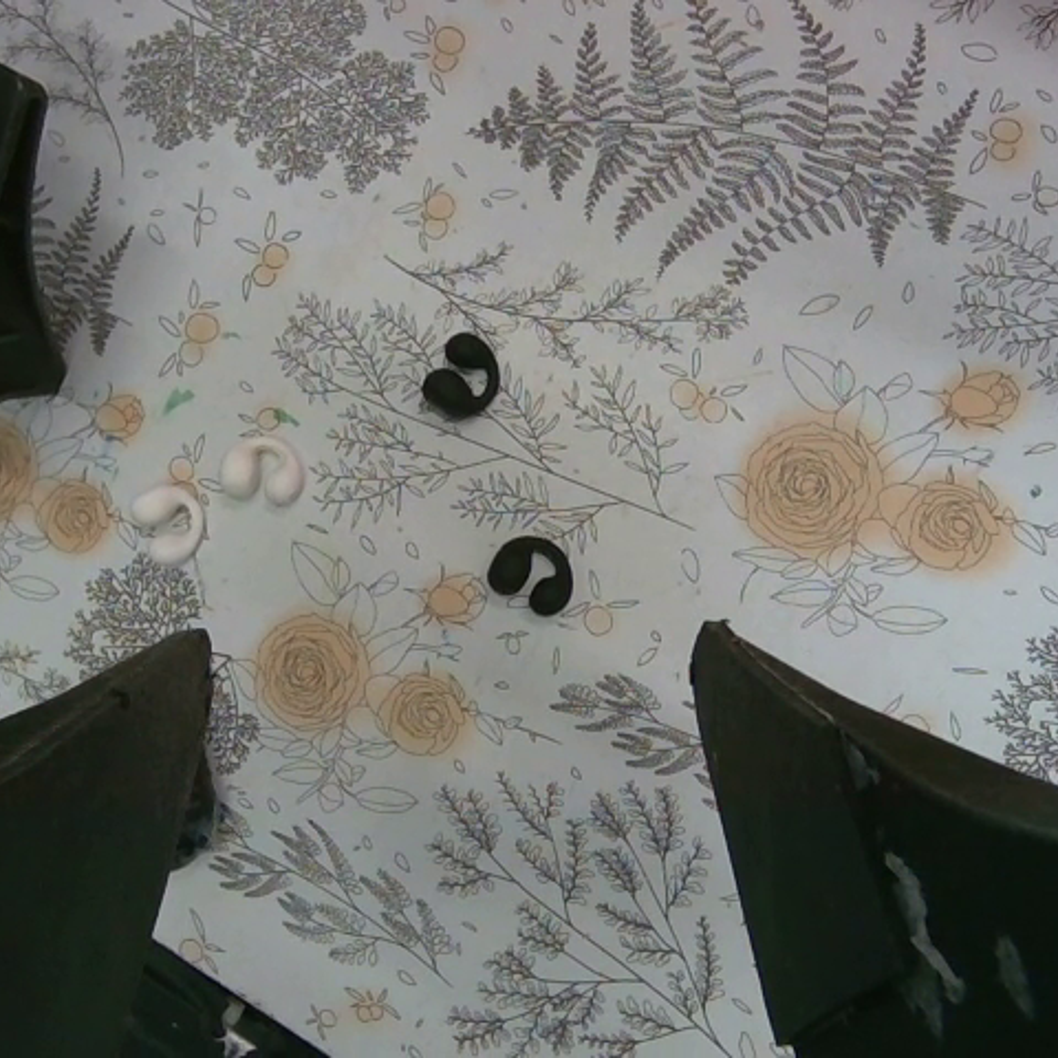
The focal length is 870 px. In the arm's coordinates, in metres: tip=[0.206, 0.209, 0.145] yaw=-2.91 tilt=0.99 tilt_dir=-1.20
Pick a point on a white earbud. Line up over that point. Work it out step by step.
White earbud: at (241, 474)
Where the gripper would land: (539, 639)
Error right in the image ≈ -0.100 m
Error up in the image ≈ 0.055 m
Image right, in the arm's axes = (cos(yaw), sin(yaw)) = (cos(-2.91), sin(-2.91)) = (-0.973, -0.230)
Image up, in the arm's axes = (-sin(yaw), cos(yaw)) = (0.230, -0.973)
Move = error right × image right + error up × image up = -0.100 × (-0.973, -0.230) + 0.055 × (0.230, -0.973) = (0.110, -0.031) m
Goal = tip + move = (0.206, 0.209) + (0.110, -0.031) = (0.316, 0.178) m
Length of the move = √(0.110² + (-0.031)²) = 0.114 m
Lined up already (within 0.02 m)? 0.114 ≥ 0.02, so no
